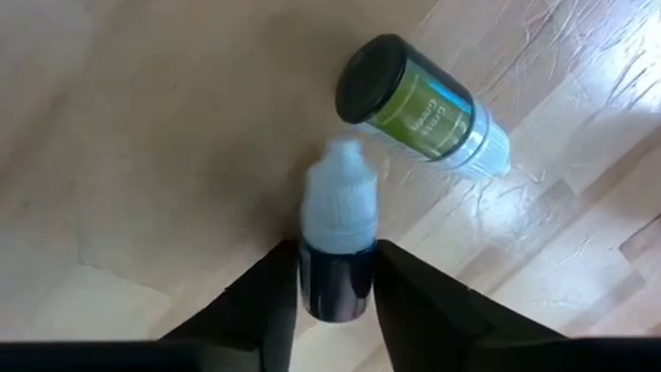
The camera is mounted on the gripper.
range the spot at column 323, row 258 to the white cap near column 337, row 240 (centimetres) ... 0.6
camera depth of the white cap near column 337, row 240 (centimetres) ... 9.1
the spot at column 129, row 119 z-depth (centimetres) ... 7.7
